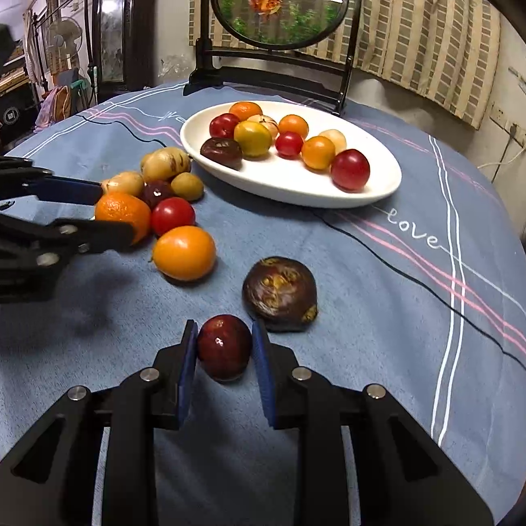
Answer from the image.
Which appears later when sweeping across the photo from right to left, the brown mangosteen or the smooth orange fruit at (185, 252)?
A. the brown mangosteen B. the smooth orange fruit
B

If the camera were pointing due north, would the smooth orange fruit at (185, 252) be west or east of the brown mangosteen?
A. west B. east
A

